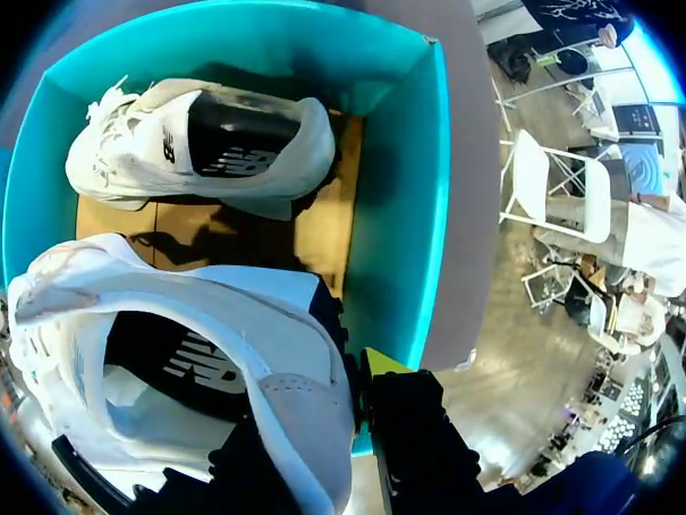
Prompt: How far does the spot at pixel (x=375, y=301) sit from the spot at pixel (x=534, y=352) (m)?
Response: 2.708m

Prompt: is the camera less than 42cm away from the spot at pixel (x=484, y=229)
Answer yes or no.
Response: yes

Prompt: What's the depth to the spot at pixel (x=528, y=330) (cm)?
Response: 165.0cm

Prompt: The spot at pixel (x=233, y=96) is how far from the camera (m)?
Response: 0.123m

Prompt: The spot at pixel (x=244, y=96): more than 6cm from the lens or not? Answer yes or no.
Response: yes

